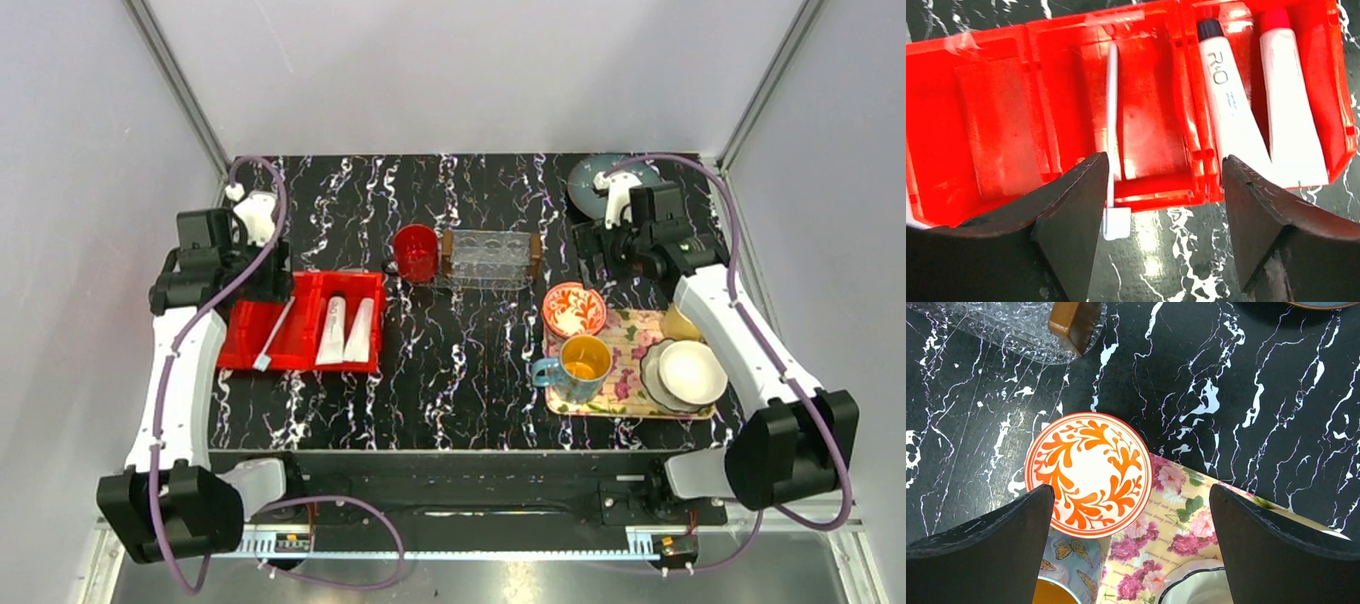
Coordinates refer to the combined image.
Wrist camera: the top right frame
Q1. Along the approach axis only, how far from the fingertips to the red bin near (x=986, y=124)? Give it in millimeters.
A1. Counting only the direction the gripper points, the red bin near (x=986, y=124) is ahead of the jaw tips by 133mm.

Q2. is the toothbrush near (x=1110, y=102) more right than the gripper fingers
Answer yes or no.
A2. No

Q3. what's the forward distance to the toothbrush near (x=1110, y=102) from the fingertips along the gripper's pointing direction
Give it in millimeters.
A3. The toothbrush near (x=1110, y=102) lies ahead of the gripper tips, along the gripper axis, by 132mm.

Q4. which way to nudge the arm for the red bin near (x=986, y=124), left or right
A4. The red bin near (x=986, y=124) lies to the gripper's left.

